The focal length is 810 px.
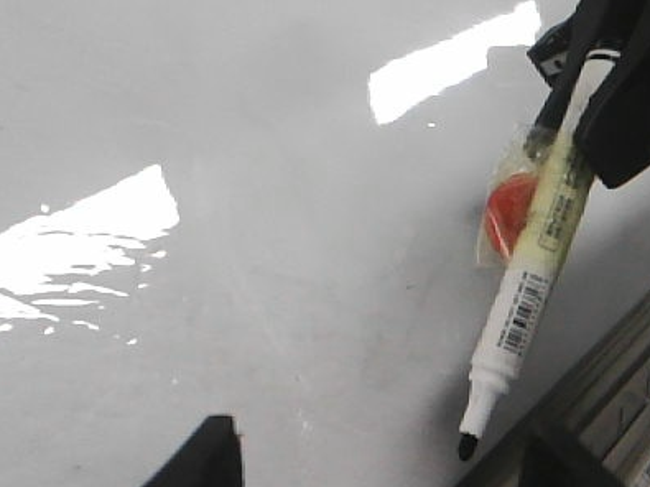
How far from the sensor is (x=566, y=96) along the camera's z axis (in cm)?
25.5

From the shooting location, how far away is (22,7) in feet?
1.048

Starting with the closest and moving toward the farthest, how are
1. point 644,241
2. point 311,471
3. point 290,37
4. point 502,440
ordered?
point 311,471 < point 502,440 < point 290,37 < point 644,241

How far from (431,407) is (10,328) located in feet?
0.479

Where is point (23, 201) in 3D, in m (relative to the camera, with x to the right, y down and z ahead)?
(-0.100, -0.014, 0.280)

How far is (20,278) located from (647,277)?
28.3 centimetres

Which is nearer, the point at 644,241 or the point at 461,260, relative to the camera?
the point at 461,260

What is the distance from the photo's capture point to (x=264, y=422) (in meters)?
0.272

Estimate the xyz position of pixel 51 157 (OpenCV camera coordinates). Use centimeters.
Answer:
(-9.5, -3.0, 29.2)

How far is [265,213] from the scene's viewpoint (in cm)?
31.6

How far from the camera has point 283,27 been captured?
0.374m

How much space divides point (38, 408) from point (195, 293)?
6.3cm

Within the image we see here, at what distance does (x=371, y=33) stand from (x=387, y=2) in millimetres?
30

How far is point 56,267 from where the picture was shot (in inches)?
10.73

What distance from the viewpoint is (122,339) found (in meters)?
0.268

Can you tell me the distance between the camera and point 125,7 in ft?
1.116

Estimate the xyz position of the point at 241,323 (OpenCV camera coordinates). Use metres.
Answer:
(-0.029, 0.028, 0.287)

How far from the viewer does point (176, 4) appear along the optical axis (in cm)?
35.3

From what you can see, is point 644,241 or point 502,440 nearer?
point 502,440

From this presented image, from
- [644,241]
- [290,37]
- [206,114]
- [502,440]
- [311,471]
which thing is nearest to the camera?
[311,471]

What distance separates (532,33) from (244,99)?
196mm

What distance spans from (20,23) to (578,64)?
0.205m

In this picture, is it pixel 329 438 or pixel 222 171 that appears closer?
pixel 329 438
